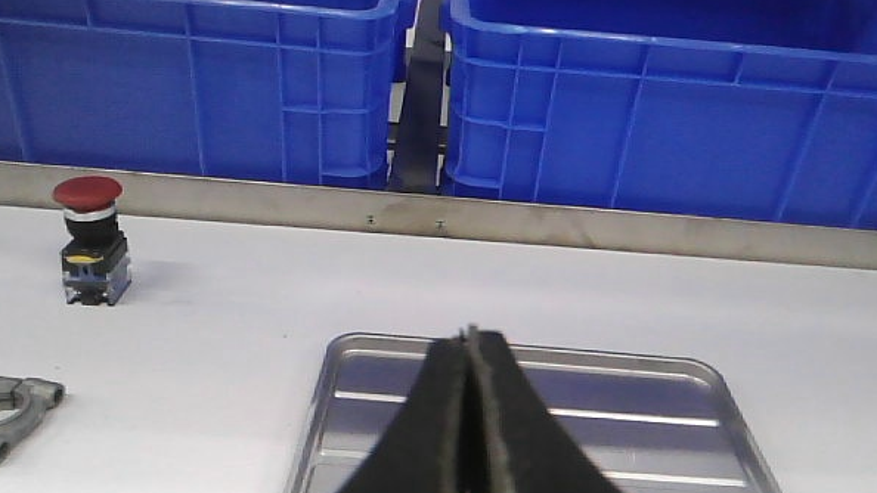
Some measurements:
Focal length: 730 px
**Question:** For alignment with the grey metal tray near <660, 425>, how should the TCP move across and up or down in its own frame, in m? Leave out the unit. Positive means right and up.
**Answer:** 0.109, -0.193

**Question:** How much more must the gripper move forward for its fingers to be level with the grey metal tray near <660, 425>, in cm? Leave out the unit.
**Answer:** 23.7

